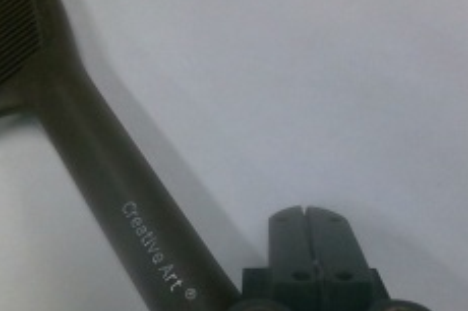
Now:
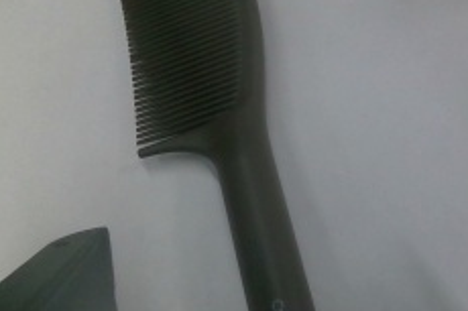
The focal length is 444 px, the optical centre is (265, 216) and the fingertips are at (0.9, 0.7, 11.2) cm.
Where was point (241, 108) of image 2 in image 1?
[47, 46]
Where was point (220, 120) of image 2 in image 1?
[27, 67]
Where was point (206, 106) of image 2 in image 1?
[7, 61]
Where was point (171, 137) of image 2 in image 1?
out of view
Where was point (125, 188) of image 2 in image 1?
out of view
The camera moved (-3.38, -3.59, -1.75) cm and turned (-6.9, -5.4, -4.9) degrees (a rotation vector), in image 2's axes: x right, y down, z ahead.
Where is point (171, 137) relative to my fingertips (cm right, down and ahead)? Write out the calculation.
Match in image 1: out of view, so can't triangulate
Estimated depth: about 15.2 cm
Right of the camera = (x - centre x) * depth / focal length = (171 - 265) * 15.2 / 444 = -3.2 cm
Down from the camera = (y - centre y) * depth / focal length = (137 - 216) * 15.2 / 444 = -2.7 cm
Offset = (right, down, depth) - fingertips = (-3.2, -2.7, 15.2) - (0.9, 0.7, 11.2) = (-4.1, -3.4, 4.0) cm
If I closed now, would that point be between the fingertips? no
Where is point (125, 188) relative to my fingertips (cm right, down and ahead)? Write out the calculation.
Match in image 1: out of view, so can't triangulate
Estimated depth: about 15.8 cm
Right of the camera = (x - centre x) * depth / focal length = (125 - 265) * 15.8 / 444 = -5.0 cm
Down from the camera = (y - centre y) * depth / focal length = (188 - 216) * 15.8 / 444 = -1.0 cm
Offset = (right, down, depth) - fingertips = (-5.0, -1.0, 15.8) - (0.9, 0.7, 11.2) = (-5.9, -1.7, 4.6) cm
If I closed now, would that point be between the fingertips? no
